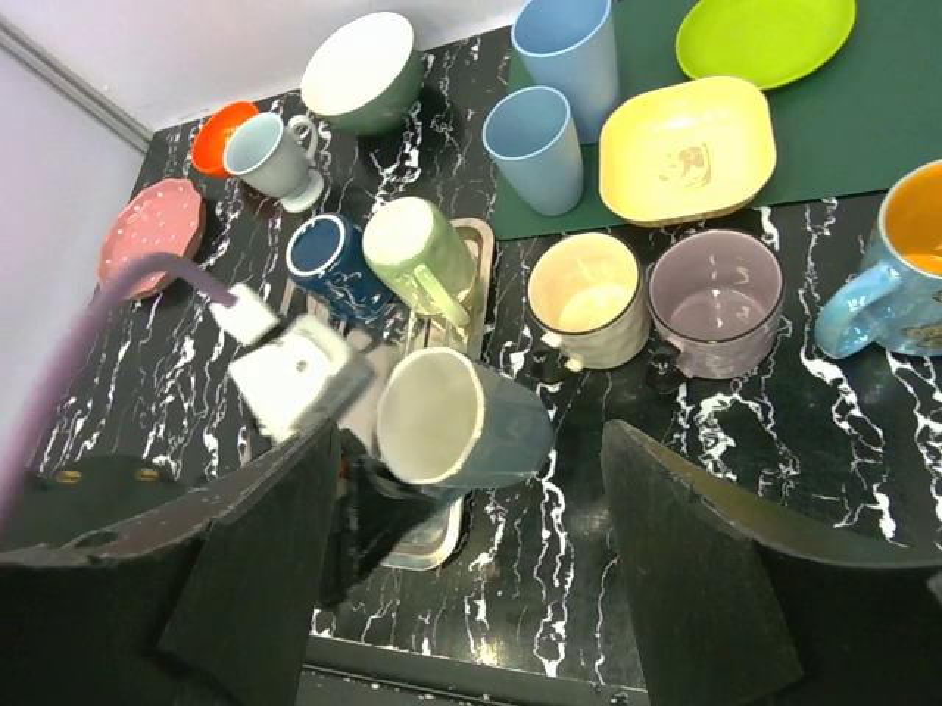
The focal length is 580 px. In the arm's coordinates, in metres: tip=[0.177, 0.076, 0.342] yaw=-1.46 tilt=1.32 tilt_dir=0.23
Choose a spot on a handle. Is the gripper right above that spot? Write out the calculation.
Handle: pixel (839, 337)
Going straight down, the gripper lands at: (658, 554)
Gap right in the image ≈ 0.139 m
Gap up in the image ≈ 0.119 m
Image right, in the arm's axes = (cos(yaw), sin(yaw)) = (cos(-1.46), sin(-1.46)) = (0.111, -0.994)
Image up, in the arm's axes = (-sin(yaw), cos(yaw)) = (0.994, 0.111)
Move = gap right * image right + gap up * image up = 0.139 * (0.111, -0.994) + 0.119 * (0.994, 0.111) = (0.134, -0.125) m
New position = tip + move = (0.177, 0.076) + (0.134, -0.125) = (0.311, -0.049) m
Distance to move = sqrt(0.134^2 + (-0.125)^2) = 0.183 m
Lined up (within 0.02 m)? 0.183 >= 0.02, so no
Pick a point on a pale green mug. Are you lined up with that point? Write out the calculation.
Pale green mug: pixel (414, 249)
Going straight down, the gripper lands at: (658, 554)
Gap right in the image ≈ -0.161 m
Gap up in the image ≈ 0.253 m
Image right, in the arm's axes = (cos(yaw), sin(yaw)) = (cos(-1.46), sin(-1.46)) = (0.111, -0.994)
Image up, in the arm's axes = (-sin(yaw), cos(yaw)) = (0.994, 0.111)
Move = gap right * image right + gap up * image up = -0.161 * (0.111, -0.994) + 0.253 * (0.994, 0.111) = (0.234, 0.188) m
New position = tip + move = (0.177, 0.076) + (0.234, 0.188) = (0.411, 0.264) m
Distance to move = sqrt(0.234^2 + 0.188^2) = 0.300 m
Lined up (within 0.02 m)? 0.300 >= 0.02, so no
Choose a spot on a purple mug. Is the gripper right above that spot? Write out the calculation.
Purple mug: pixel (714, 283)
Going straight down, the gripper lands at: (658, 554)
Gap right in the image ≈ 0.073 m
Gap up in the image ≈ 0.196 m
Image right, in the arm's axes = (cos(yaw), sin(yaw)) = (cos(-1.46), sin(-1.46)) = (0.111, -0.994)
Image up, in the arm's axes = (-sin(yaw), cos(yaw)) = (0.994, 0.111)
Move = gap right * image right + gap up * image up = 0.073 * (0.111, -0.994) + 0.196 * (0.994, 0.111) = (0.203, -0.051) m
New position = tip + move = (0.177, 0.076) + (0.203, -0.051) = (0.380, 0.025) m
Distance to move = sqrt(0.203^2 + (-0.051)^2) = 0.209 m
Lined up (within 0.02 m)? 0.209 >= 0.02, so no
